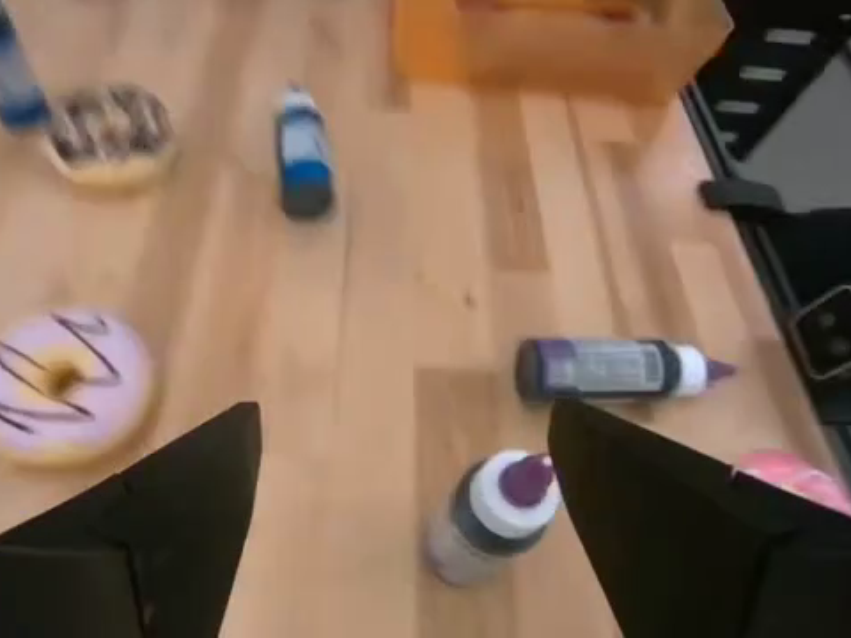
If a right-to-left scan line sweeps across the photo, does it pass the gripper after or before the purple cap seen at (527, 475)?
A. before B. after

B

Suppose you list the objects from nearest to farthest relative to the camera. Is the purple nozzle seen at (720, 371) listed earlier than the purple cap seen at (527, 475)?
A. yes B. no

B

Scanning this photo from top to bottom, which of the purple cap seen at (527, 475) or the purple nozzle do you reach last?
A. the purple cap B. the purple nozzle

A

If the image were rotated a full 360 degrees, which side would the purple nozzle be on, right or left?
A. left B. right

B

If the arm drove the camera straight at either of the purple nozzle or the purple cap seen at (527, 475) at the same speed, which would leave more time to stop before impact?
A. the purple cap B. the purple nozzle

B

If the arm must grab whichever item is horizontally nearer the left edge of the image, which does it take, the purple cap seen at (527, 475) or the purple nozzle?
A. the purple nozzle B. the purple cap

B

